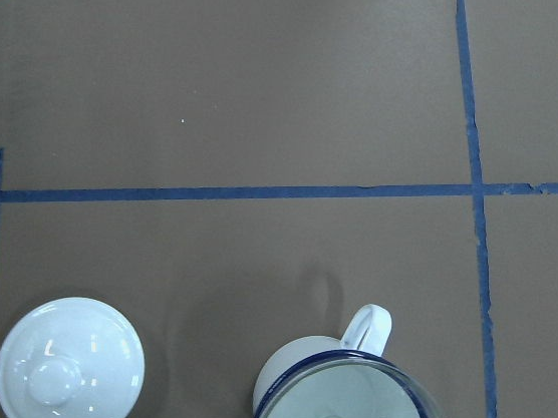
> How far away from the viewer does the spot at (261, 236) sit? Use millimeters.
377
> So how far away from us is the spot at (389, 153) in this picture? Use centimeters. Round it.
39
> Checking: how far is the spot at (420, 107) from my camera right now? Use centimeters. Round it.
40
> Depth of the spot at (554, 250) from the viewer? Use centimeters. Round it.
40
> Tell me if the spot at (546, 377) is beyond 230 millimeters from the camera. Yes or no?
Yes.
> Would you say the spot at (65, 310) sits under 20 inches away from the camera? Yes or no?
Yes.
